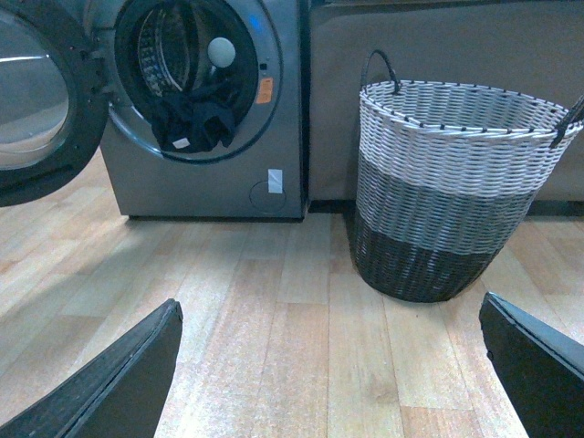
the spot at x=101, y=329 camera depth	826 mm
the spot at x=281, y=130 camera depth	1012 mm
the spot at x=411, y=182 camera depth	728 mm
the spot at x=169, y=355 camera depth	92 mm
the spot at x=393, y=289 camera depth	887 mm
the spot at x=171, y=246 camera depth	1101 mm
